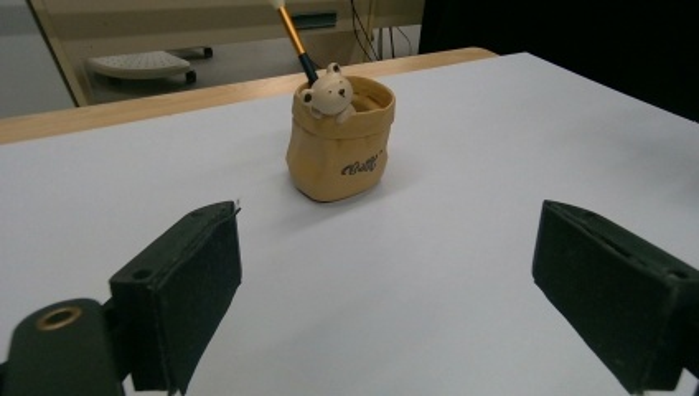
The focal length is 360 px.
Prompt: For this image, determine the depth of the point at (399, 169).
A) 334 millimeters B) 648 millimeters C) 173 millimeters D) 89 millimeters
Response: A

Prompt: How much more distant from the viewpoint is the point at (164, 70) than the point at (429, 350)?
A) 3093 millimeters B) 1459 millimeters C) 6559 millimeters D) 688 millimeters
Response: B

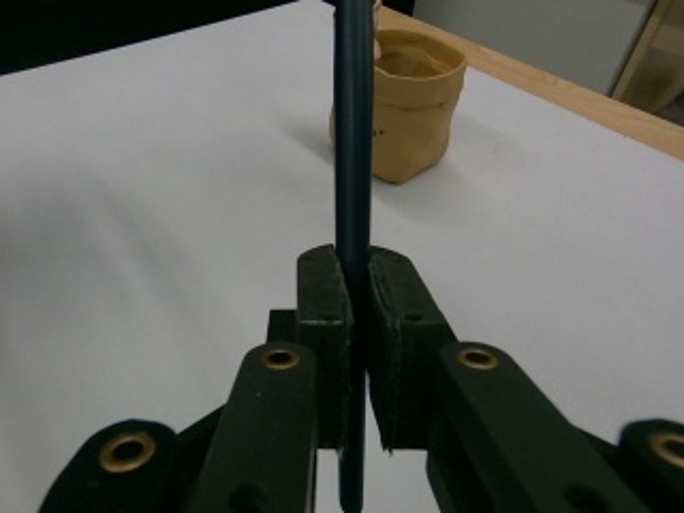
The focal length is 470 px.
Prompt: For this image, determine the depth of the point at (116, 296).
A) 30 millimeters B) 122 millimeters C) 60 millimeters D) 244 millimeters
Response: D

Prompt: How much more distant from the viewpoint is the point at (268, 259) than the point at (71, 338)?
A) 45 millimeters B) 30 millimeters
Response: A

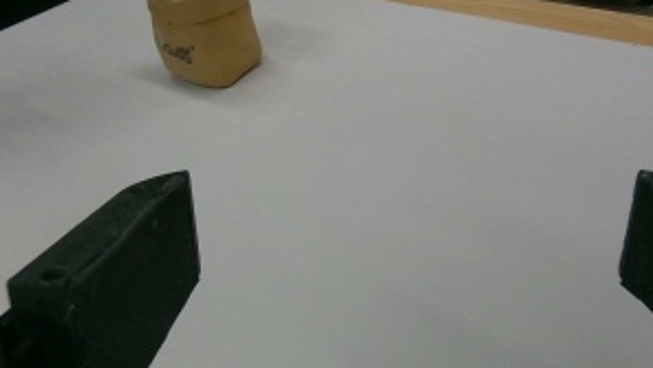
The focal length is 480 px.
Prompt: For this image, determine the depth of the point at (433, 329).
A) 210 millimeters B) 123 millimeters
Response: A

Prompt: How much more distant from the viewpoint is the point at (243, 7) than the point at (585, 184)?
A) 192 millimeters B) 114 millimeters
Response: B

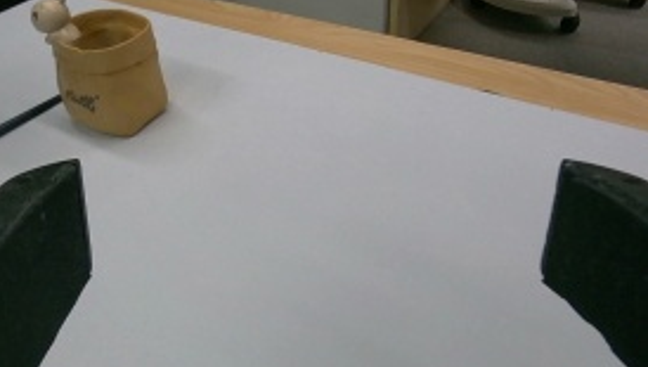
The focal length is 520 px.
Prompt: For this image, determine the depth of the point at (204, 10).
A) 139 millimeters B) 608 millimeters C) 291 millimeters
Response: B

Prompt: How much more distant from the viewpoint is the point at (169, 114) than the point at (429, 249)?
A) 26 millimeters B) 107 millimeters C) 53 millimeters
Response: B

